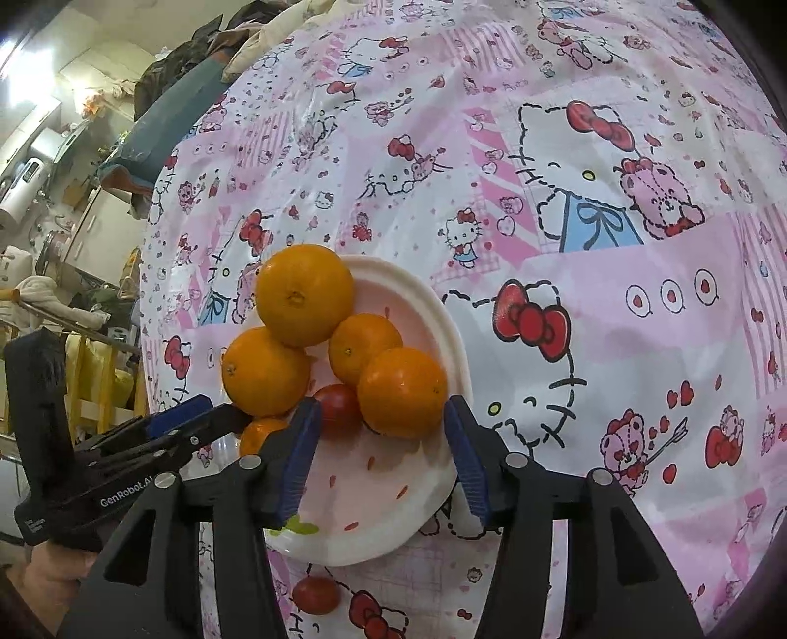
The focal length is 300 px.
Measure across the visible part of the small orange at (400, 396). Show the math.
Real size ≈ 4.4 cm
Edges: (390, 436), (413, 347)
Apparent size = sqrt((413 - 390)^2 + (436 - 347)^2) = 92 px
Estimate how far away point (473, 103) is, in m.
0.202
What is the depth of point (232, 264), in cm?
28.1
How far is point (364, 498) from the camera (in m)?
0.159
